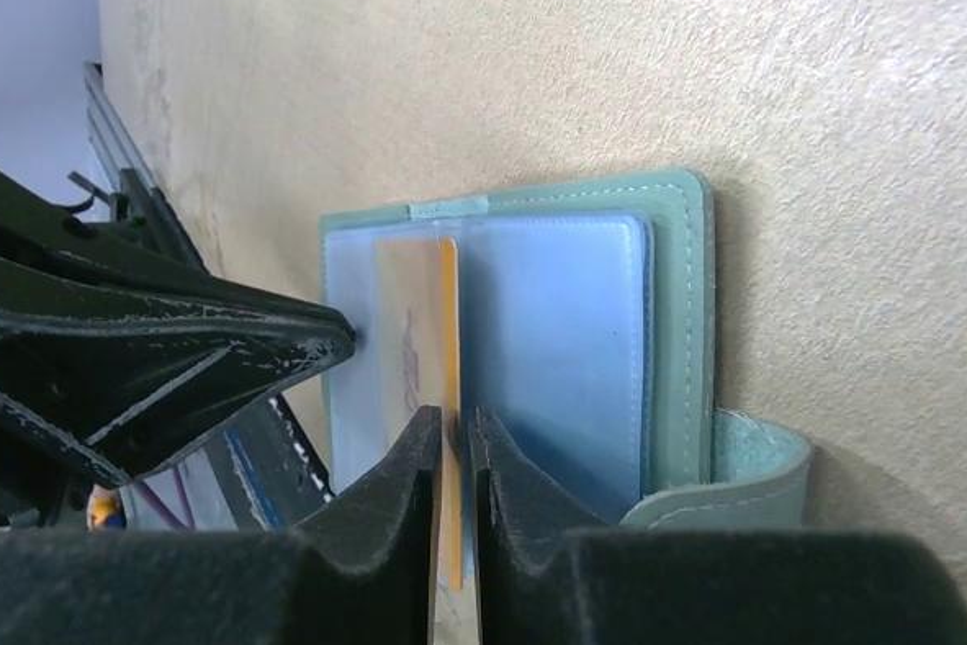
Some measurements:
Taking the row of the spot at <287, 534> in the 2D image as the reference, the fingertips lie above it.
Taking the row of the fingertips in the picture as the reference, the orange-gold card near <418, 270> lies above it.
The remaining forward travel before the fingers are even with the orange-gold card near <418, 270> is 4.1 centimeters.
